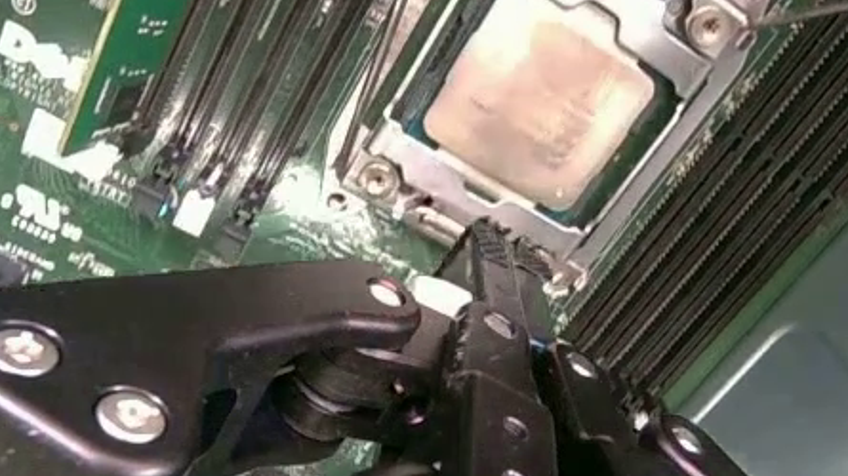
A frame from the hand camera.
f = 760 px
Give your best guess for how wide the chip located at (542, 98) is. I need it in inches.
Around 1.7 inches across.
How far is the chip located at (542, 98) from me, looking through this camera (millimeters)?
173 millimeters.
